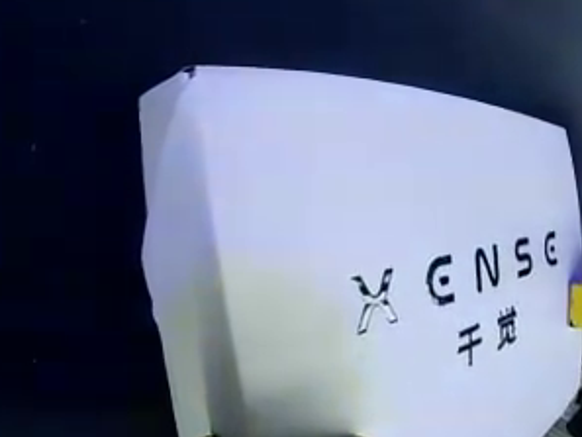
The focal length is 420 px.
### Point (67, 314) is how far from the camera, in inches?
4.6 inches

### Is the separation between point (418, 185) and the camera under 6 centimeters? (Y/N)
N

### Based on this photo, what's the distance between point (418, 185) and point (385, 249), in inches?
0.9 inches

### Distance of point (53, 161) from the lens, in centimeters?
10.7 centimeters

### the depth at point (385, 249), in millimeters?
108 millimeters

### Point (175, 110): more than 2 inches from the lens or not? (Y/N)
Y

